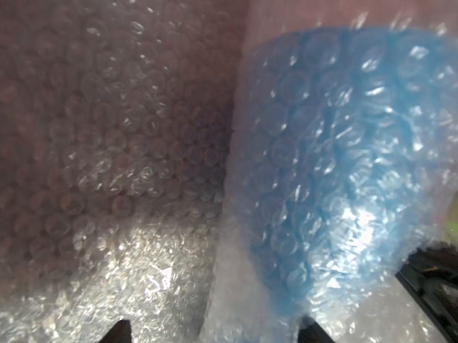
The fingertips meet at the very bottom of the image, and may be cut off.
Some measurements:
**Question:** Is the bubble wrap at (x=57, y=114) less than 70 millimetres away from the gripper tips or not?
**Answer:** no

